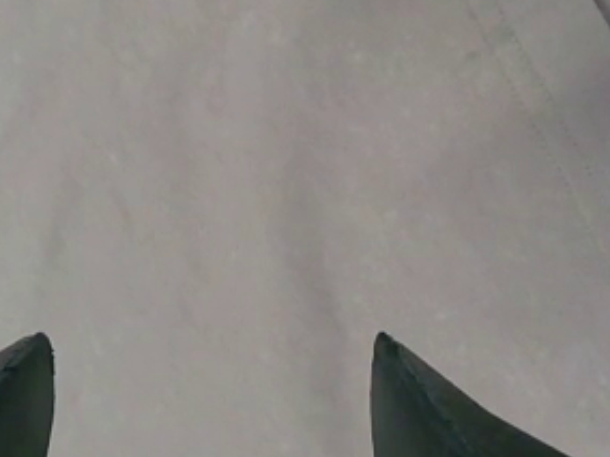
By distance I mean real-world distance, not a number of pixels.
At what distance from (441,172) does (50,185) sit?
0.128 m

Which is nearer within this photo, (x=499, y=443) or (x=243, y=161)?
(x=499, y=443)

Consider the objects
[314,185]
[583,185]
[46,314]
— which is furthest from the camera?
[46,314]

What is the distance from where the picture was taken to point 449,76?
22.8cm

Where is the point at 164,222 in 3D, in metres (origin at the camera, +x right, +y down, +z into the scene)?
(-0.045, -0.002, 0.265)

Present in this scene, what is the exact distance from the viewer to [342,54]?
236 millimetres

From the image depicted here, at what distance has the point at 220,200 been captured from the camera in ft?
0.844

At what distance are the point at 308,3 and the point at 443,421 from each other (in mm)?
159

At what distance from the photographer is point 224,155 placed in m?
0.253

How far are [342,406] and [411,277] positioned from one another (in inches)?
1.88

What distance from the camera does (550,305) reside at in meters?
0.234

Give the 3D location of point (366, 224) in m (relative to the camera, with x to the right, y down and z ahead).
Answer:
(0.017, -0.001, 0.245)

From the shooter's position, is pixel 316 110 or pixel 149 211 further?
pixel 149 211

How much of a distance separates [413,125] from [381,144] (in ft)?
0.034

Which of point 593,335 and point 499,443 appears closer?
point 499,443

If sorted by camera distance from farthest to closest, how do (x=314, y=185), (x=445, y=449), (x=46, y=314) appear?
1. (x=46, y=314)
2. (x=314, y=185)
3. (x=445, y=449)

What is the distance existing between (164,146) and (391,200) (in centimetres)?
7.2

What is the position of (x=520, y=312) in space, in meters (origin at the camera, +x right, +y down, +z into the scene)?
(0.059, 0.023, 0.237)

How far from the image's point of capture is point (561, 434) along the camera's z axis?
0.791ft

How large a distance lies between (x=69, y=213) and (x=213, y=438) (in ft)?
0.292

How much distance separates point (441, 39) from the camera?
227 mm

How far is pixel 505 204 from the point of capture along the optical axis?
23.2 centimetres

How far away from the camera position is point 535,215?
0.754ft
